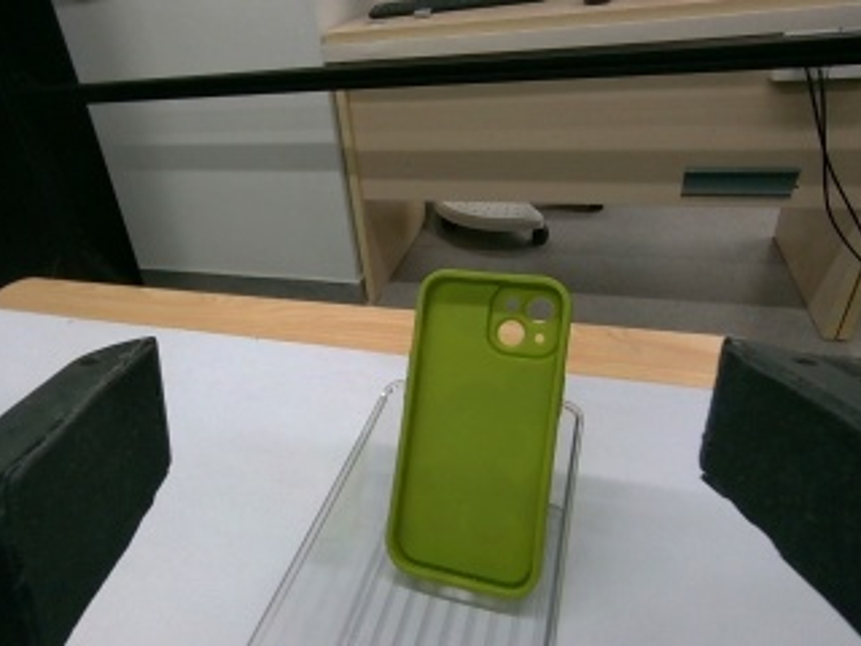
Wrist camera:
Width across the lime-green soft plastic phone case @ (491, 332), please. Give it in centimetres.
7.4 centimetres

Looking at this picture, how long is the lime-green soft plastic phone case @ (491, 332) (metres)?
0.151 metres

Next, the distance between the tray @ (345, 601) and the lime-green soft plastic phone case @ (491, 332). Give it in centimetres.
15.0 centimetres

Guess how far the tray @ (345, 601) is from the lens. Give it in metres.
0.285 metres

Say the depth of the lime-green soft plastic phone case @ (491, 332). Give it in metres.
0.294 metres

